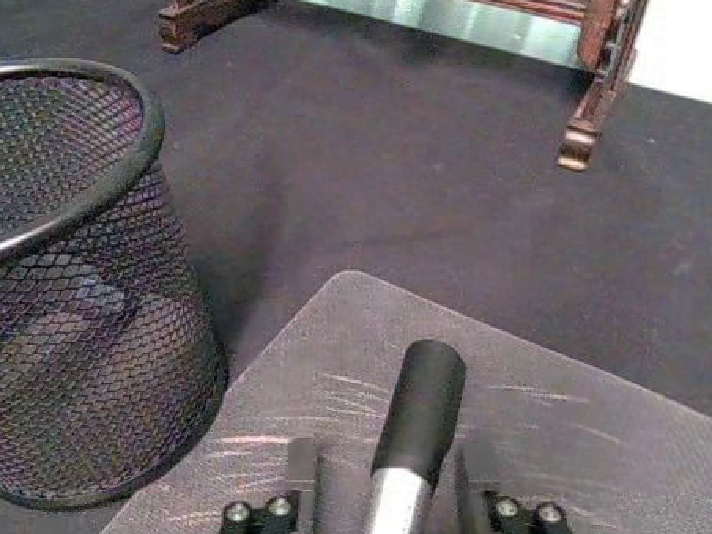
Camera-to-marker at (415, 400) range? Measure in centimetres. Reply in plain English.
The depth at the marker at (415, 400) is 18.3cm.

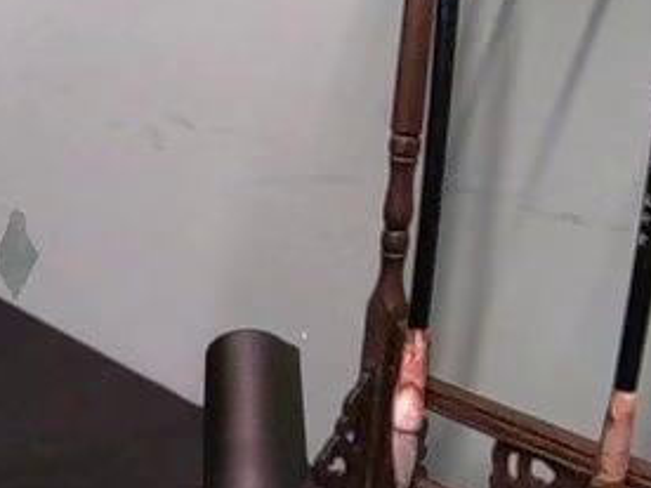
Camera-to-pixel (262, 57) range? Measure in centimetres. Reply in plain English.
The depth at pixel (262, 57) is 52.3cm.

